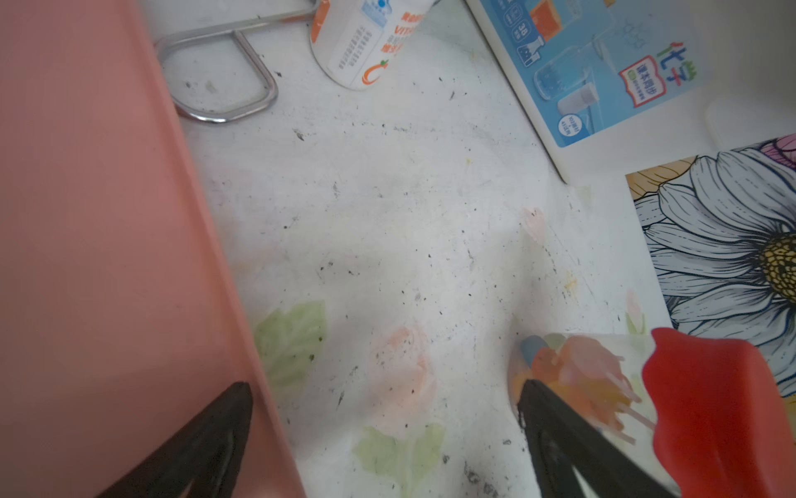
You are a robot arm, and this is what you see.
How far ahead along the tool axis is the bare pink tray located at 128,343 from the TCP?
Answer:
0.2 in
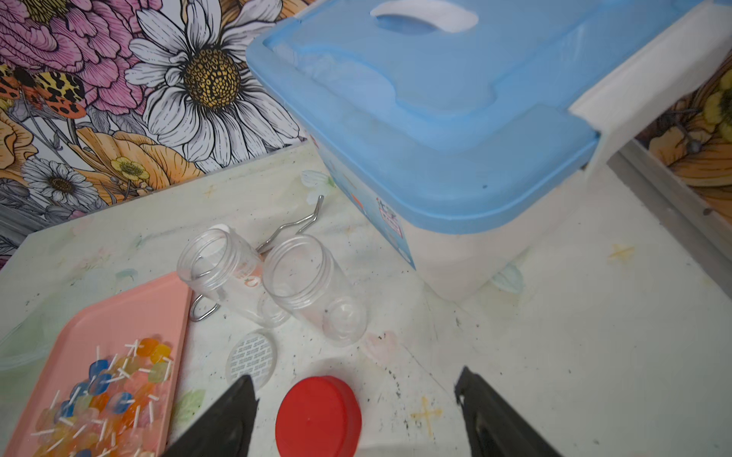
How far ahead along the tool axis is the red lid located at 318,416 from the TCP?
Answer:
2.6 in
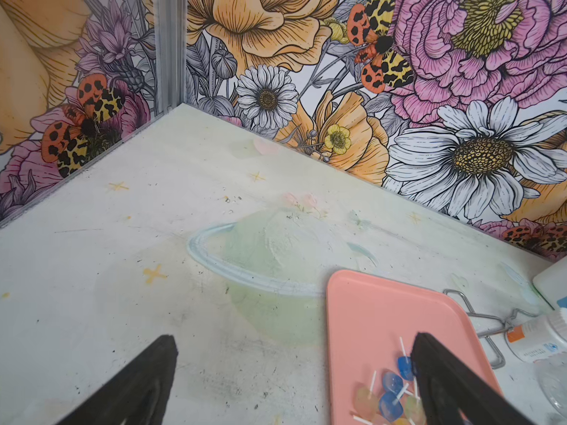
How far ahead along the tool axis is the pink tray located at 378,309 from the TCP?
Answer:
6.8 in
